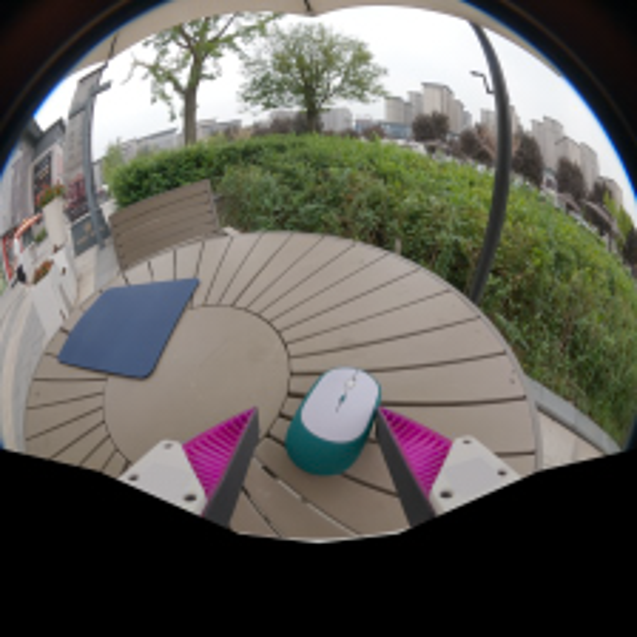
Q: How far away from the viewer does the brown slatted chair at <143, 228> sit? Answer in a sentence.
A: Its depth is about 0.747 m.
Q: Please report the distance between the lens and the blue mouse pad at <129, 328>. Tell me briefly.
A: Around 0.284 m.
